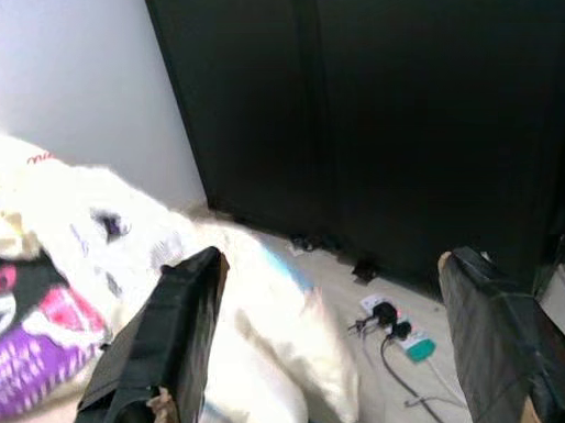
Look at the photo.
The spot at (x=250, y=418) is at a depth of 36 cm.
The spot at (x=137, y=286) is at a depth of 39 cm.
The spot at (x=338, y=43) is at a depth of 81 cm.
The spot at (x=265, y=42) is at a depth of 91 cm.
